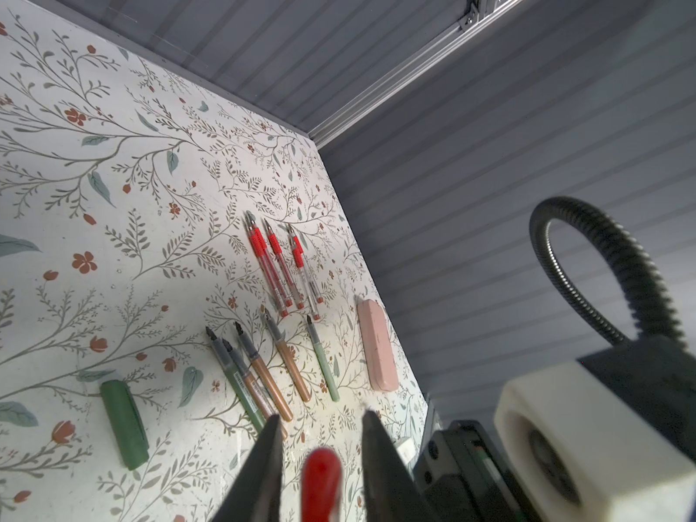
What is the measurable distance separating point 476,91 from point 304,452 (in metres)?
0.752

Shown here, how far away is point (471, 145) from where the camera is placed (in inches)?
27.97

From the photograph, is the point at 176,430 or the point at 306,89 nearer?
the point at 176,430

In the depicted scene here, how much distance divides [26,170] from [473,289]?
0.783m

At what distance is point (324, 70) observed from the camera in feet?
1.969

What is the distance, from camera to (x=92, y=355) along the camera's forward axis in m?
0.190

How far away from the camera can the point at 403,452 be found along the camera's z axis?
0.473 meters

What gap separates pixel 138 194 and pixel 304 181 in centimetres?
38.4

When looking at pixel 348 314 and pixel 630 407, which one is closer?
pixel 630 407

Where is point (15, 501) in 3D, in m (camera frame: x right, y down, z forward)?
(-0.177, 0.120, 0.139)

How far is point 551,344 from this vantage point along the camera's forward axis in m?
0.706

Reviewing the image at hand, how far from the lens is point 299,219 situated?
53.8 cm

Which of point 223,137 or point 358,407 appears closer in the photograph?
point 223,137

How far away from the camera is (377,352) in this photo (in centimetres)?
55.4

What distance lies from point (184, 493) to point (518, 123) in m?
0.810

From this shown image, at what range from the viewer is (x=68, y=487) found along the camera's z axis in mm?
157

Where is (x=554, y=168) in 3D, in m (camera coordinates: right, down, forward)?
(0.432, -0.182, 0.665)

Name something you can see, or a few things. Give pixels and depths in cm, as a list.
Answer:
- dark green cap [124, 422]: 18.6 cm
- pink case [377, 345]: 56.1 cm
